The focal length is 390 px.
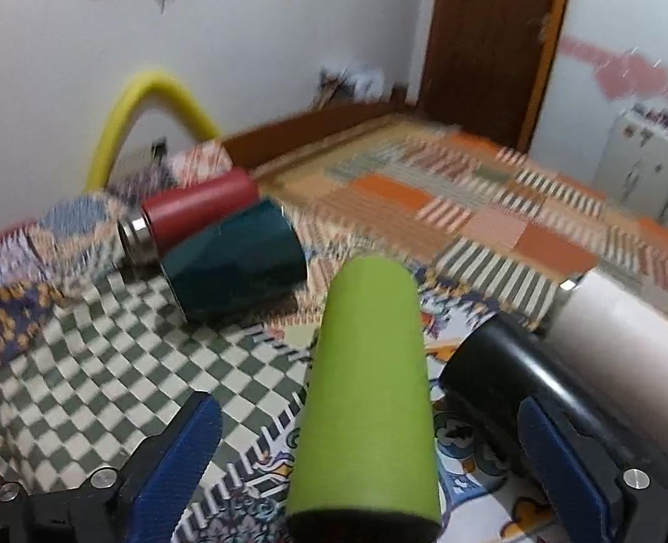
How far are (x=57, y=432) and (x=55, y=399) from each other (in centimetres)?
2.9

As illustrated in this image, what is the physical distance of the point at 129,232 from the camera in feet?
0.912

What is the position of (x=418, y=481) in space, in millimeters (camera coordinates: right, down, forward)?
(30, 78, 127)

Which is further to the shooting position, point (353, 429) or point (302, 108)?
point (302, 108)

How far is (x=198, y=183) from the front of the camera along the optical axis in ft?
1.068

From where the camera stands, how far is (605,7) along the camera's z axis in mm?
1208

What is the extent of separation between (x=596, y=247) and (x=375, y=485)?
35.17 inches

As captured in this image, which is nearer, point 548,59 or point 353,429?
point 353,429

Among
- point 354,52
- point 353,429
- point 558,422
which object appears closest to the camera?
point 558,422

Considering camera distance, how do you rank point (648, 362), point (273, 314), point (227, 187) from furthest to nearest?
point (227, 187) > point (273, 314) > point (648, 362)

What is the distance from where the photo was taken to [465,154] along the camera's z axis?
1.118m

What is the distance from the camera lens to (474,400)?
186 mm

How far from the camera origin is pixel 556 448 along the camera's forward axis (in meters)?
0.078

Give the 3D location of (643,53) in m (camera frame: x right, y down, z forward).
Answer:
(1.457, -1.109, 1.198)

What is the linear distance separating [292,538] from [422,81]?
117.38 inches

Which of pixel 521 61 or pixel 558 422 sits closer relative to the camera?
pixel 558 422

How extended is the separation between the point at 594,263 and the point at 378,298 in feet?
2.402

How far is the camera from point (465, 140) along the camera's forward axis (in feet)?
4.041

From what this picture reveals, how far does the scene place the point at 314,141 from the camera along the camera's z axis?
1036 millimetres

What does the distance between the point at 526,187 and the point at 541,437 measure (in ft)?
3.437

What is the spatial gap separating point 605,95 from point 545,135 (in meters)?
0.418

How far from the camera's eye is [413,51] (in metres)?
2.510

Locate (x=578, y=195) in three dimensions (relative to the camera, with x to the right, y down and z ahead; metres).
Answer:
(0.738, -0.246, 0.997)
